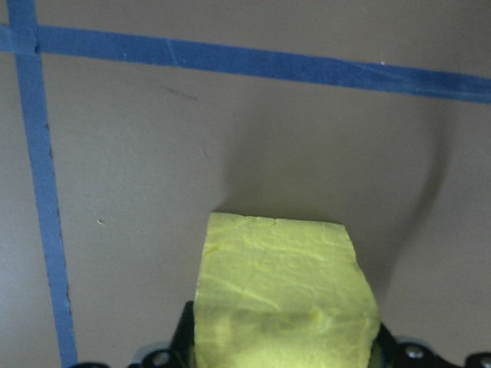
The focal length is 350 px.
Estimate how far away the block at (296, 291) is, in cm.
11.8
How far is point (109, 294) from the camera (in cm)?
18.4
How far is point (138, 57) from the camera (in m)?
0.13
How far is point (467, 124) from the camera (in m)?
0.14
